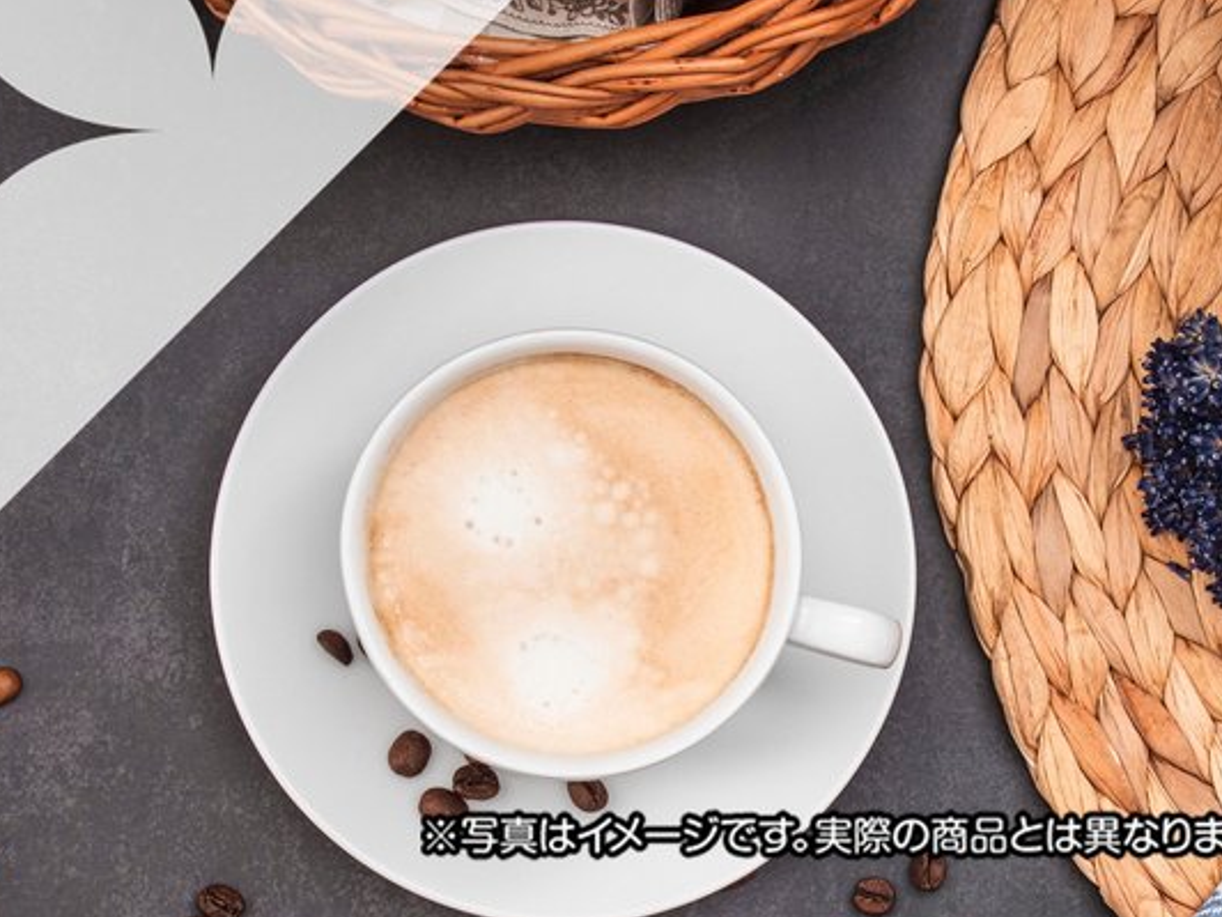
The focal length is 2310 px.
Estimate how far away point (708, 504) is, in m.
0.503
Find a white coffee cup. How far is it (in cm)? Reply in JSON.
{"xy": [777, 621], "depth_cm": 48.2}
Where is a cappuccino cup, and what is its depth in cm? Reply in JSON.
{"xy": [577, 557], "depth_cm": 50.1}
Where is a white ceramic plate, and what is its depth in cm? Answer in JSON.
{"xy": [364, 715], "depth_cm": 51.3}
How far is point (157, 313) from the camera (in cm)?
54.1
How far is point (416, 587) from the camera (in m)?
0.496
